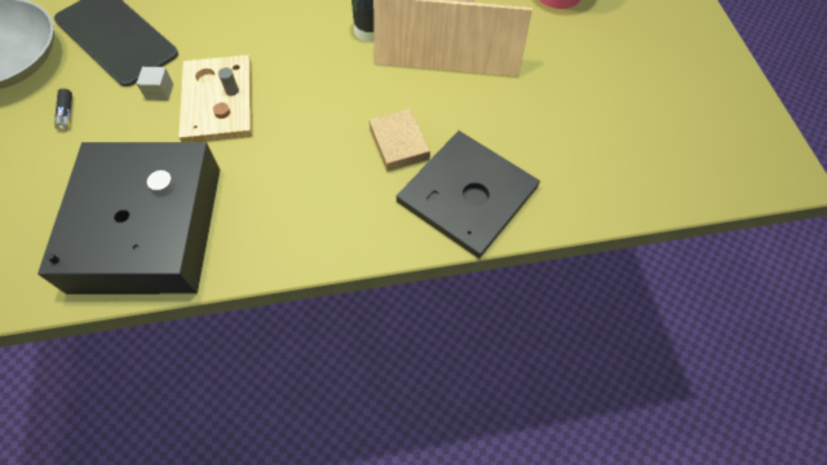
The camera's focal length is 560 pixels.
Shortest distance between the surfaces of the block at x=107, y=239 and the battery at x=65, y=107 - 2.8 in
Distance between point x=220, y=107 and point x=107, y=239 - 7.4 in
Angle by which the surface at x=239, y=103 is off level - 0°
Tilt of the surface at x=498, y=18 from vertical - 17°
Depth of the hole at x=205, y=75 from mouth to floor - 0.4 in
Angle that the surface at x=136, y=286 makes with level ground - 90°
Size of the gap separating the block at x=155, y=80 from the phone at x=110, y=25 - 0.4 in
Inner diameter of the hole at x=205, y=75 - 0.9 in
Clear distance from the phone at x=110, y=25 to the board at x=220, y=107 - 0.8 in
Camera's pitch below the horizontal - 62°
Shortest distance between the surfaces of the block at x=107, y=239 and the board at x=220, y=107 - 1.3 in
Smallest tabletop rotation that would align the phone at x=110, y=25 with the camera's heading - 48°
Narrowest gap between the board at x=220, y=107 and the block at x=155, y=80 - 0.5 in
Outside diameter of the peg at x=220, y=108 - 0.7 in
